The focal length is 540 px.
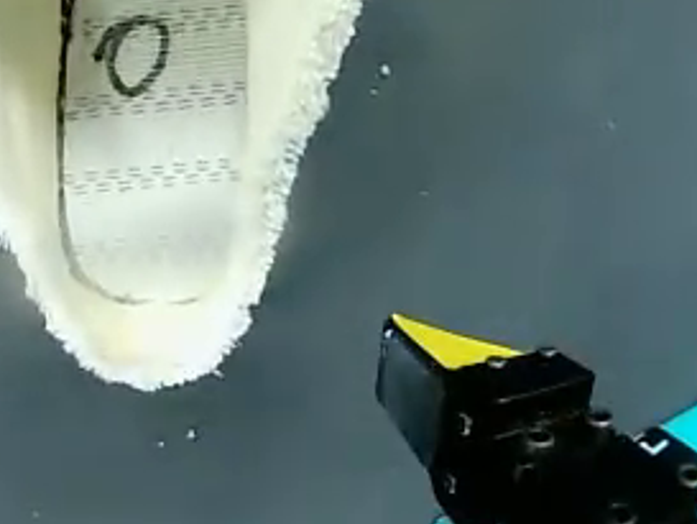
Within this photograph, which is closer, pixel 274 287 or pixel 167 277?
pixel 167 277

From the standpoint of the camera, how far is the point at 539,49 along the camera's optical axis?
200 millimetres

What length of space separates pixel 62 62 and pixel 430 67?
0.128 metres

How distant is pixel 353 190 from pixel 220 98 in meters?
0.060

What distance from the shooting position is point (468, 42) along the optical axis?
0.621ft

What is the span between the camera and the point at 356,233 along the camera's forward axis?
0.662 feet

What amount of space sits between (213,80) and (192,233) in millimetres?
51

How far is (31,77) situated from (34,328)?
0.332 feet

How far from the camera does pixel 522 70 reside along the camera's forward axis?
0.201m

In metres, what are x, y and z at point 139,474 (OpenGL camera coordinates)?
(-0.085, -0.099, -0.216)

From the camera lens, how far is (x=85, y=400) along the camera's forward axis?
0.195 meters

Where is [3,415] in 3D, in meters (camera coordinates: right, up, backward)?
(-0.137, -0.073, -0.188)

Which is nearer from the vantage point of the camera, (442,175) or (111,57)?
(111,57)

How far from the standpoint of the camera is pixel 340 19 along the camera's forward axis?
0.078m

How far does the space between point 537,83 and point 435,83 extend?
0.049 meters

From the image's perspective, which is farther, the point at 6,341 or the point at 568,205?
the point at 568,205

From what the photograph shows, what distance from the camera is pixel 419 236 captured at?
0.691 ft

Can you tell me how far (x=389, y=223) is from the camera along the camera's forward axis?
204 mm

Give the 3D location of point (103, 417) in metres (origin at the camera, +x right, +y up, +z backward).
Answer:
(-0.095, -0.068, -0.200)

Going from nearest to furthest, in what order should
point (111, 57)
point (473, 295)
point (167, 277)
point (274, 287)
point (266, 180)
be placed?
point (266, 180)
point (111, 57)
point (167, 277)
point (274, 287)
point (473, 295)

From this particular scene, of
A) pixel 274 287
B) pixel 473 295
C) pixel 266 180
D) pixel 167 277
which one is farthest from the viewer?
pixel 473 295

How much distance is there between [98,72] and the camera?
0.144 meters

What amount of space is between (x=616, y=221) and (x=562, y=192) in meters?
0.044
